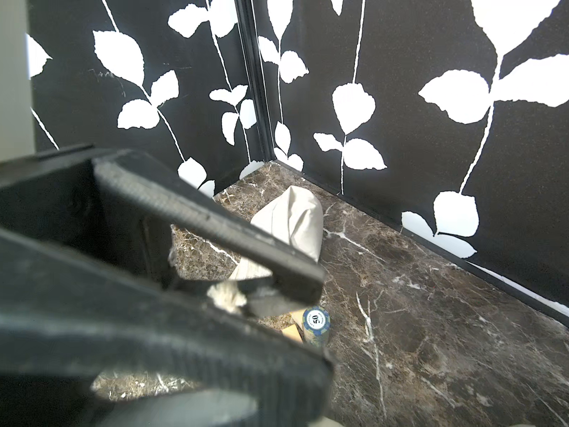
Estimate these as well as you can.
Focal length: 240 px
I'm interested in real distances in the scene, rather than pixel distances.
dist pixel (285, 176) to pixel (405, 322): 452 mm.
depth at pixel (532, 268): 419 mm.
pixel (405, 322) distance from lens: 403 mm.
pixel (510, 205) camera range: 399 mm.
depth reading for pixel (69, 137): 460 mm.
